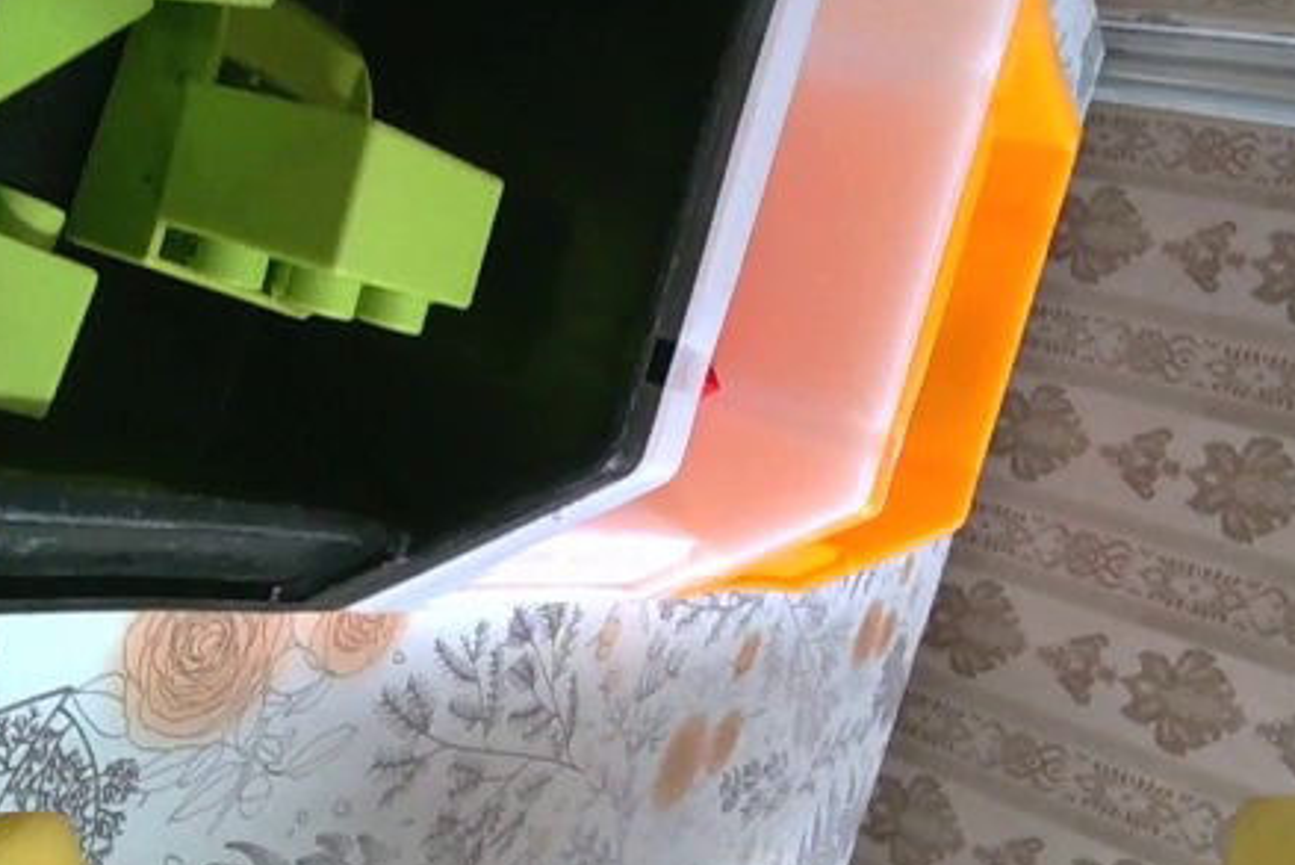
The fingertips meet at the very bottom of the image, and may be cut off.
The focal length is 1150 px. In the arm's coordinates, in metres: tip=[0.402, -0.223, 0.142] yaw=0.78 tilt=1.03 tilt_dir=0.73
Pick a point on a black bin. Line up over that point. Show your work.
Black bin: pixel (125, 553)
Where the gripper would land: (31, 567)
Error right in the picture ≈ 0.012 m
Error up in the picture ≈ -0.005 m
Picture right, in the arm's axes = (cos(yaw), sin(yaw)) = (cos(0.78), sin(0.78)) = (0.711, 0.703)
Picture up, in the arm's axes = (-sin(yaw), cos(yaw)) = (-0.703, 0.711)
Move = error right · picture right + error up · picture up = 0.012 · (0.711, 0.703) + (-0.005) · (-0.703, 0.711) = (0.012, 0.005) m
New position = tip + move = (0.402, -0.223) + (0.012, 0.005) = (0.414, -0.218) m
Distance to move = √(0.012² + 0.005²) = 0.013 m
Lined up to begin with (within 0.02 m)? 0.013 < 0.02, so yes
